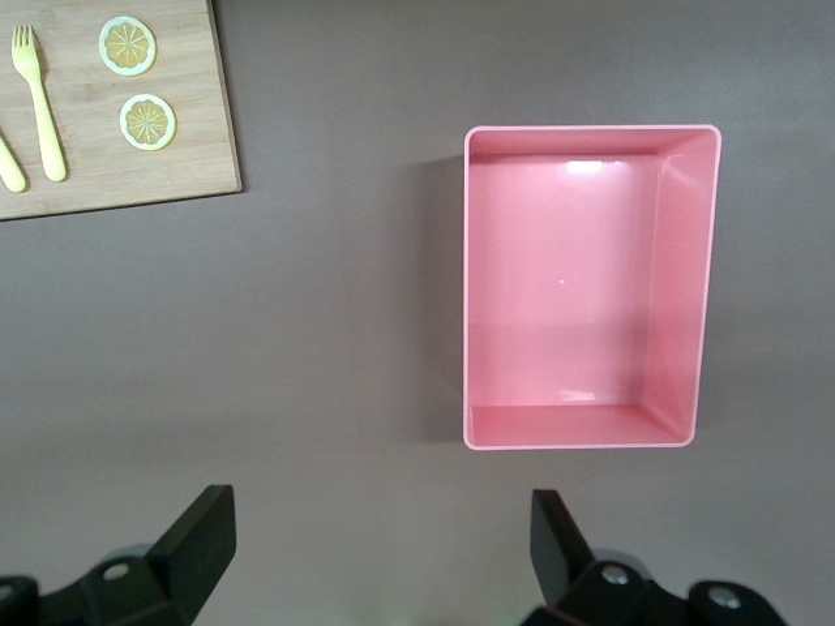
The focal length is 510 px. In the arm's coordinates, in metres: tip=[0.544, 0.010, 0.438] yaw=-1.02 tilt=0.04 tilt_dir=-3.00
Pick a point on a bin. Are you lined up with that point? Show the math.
Bin: at (701, 288)
Going straight down, the gripper lands at: (413, 308)
Error right in the image: about 0.287 m
Error up in the image: about 0.030 m
Image right, in the arm's axes = (cos(yaw), sin(yaw)) = (cos(-1.02), sin(-1.02)) = (0.523, -0.852)
Image up, in the arm's axes = (-sin(yaw), cos(yaw)) = (0.852, 0.523)
Move = error right * image right + error up * image up = 0.287 * (0.523, -0.852) + 0.030 * (0.852, 0.523) = (0.176, -0.229) m
Target = tip + move = (0.544, 0.010) + (0.176, -0.229) = (0.720, -0.219) m
Length of the move = sqrt(0.176^2 + (-0.229)^2) = 0.289 m
Lined up (within 0.02 m)? 0.289 >= 0.02, so no
